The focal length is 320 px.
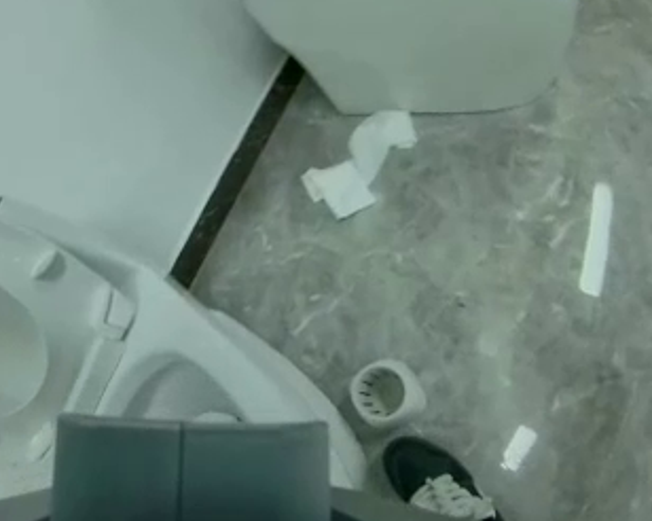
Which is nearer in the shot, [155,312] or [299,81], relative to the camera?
[155,312]

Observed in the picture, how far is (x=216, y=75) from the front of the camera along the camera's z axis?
82.0 cm

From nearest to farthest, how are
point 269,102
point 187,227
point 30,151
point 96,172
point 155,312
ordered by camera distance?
point 155,312 → point 30,151 → point 96,172 → point 187,227 → point 269,102

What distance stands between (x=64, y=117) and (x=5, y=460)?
2.269ft

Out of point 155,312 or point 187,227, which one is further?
point 187,227

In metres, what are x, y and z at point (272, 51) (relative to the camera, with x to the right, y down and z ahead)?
(-0.130, -0.670, 0.956)

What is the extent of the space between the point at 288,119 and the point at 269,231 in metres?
0.41

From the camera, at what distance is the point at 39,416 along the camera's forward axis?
0.29m

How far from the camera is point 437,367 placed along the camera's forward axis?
1.869ft

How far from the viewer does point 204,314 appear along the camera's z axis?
35.0cm

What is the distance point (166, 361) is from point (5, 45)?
2.343 ft

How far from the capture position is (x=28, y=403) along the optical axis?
0.866 feet

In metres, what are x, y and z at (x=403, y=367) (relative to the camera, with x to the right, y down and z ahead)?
(0.135, 0.173, 0.537)

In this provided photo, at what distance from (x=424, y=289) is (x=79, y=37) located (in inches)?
35.26

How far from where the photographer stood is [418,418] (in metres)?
0.54

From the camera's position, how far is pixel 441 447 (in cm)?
49.9

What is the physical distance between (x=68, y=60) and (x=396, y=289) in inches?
33.33

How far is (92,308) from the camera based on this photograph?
33.5 centimetres

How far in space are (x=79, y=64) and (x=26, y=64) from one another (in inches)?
4.63

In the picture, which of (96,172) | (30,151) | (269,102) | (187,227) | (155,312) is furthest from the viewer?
(269,102)

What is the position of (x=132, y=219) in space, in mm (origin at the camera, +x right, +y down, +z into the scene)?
(-480, -121, 713)

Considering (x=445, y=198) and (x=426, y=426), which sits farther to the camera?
(x=445, y=198)

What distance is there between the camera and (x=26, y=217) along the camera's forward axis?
309 millimetres
